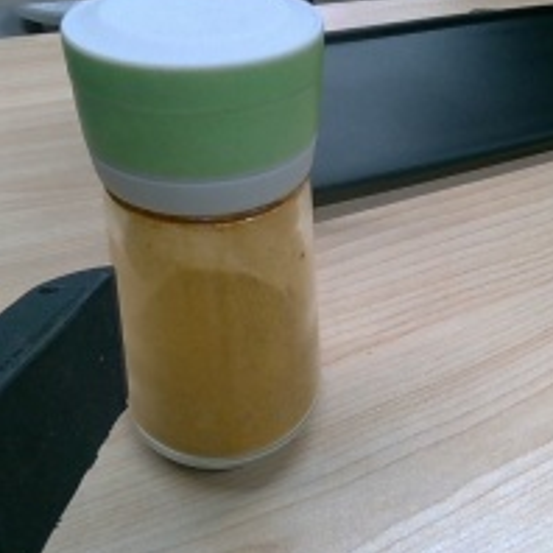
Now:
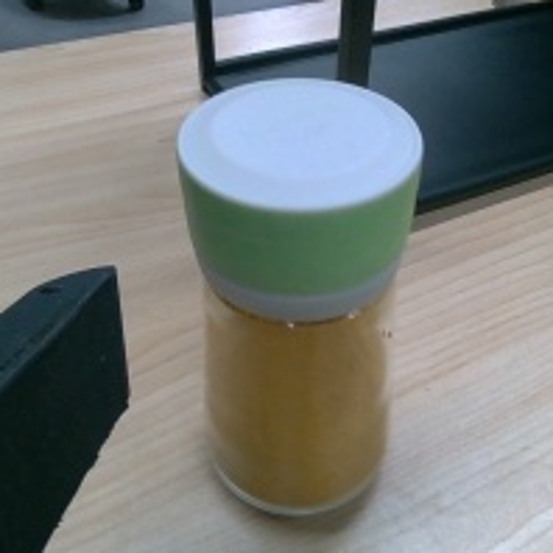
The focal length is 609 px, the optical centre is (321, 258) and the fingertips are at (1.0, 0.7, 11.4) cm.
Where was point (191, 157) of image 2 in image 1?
[73, 30]
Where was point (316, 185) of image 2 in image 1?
[201, 47]
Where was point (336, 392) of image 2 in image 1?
[247, 311]
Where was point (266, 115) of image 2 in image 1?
[164, 0]
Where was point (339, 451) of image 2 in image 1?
[254, 386]
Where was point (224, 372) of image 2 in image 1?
[128, 294]
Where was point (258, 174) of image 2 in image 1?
[141, 38]
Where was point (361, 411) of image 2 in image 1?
[279, 342]
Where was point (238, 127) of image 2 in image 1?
[131, 7]
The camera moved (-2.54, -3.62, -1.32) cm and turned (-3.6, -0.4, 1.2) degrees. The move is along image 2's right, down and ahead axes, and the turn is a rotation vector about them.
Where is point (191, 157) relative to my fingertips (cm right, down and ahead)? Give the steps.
Same point in image 1: (73, 30)
Lens distortion: small
With the camera's turn undone = (73, 30) rotated by (3.6, 0.4, -1.2) degrees = (66, -9)
Parallax in y = -9 - 157 = -166 px
Pixels from centre = -9 - 258 = -267 px
Depth = (focal length * move down - pixels from centre * move ahead) / parallax = (609 * (-3.62) - (-267) * (-1.32)) / (-166) = (-2204.58 - 352.44) / (-166) = -2557.02 / (-166) = 15.4 cm
Right of the camera = (x - centre x) * depth / focal length = (191 - 321) * 15.4 / 609 = -3.3 cm
Down from the camera = (y - centre y) * depth / focal length = (157 - 258) * 15.4 / 609 = -2.6 cm
From the fingertips = (right, down, depth) - fingertips = (-3.3, -2.6, 15.4) - (1.0, 0.7, 11.4) = (-4.3, -3.3, 4.0) cm
Between the fingers? no
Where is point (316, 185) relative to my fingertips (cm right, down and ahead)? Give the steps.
Same point in image 1: (201, 47)
Lens distortion: small
With the camera's turn undone = (201, 47) rotated by (3.6, 0.4, -1.2) degrees = (198, 6)
Parallax in y = 6 - 185 = -179 px
Pixels from centre = 6 - 258 = -252 px
Depth = (focal length * move down - pixels from centre * move ahead) / parallax = (609 * (-3.62) - (-252) * (-1.32)) / (-179) = (-2204.58 - 332.64) / (-179) = -2537.22 / (-179) = 14.2 cm
Right of the camera = (x - centre x) * depth / focal length = (316 - 321) * 14.2 / 609 = -0.1 cm
Down from the camera = (y - centre y) * depth / focal length = (185 - 258) * 14.2 / 609 = -1.7 cm
From the fingertips = (right, down, depth) - fingertips = (-0.1, -1.7, 14.2) - (1.0, 0.7, 11.4) = (-1.1, -2.4, 2.8) cm
Between the fingers? no
